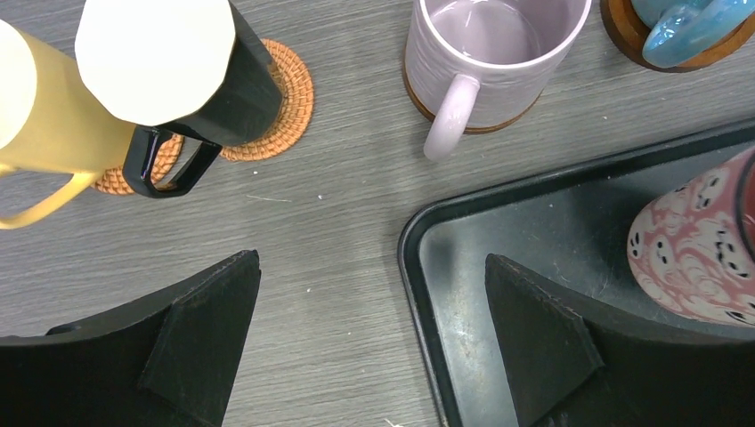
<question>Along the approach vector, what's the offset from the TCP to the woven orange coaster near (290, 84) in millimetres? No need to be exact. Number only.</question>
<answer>187</answer>
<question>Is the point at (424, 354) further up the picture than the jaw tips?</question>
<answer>no</answer>
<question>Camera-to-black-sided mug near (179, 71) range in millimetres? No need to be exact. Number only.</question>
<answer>188</answer>
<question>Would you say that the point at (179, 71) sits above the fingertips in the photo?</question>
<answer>yes</answer>
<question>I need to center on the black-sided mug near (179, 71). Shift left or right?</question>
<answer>left</answer>
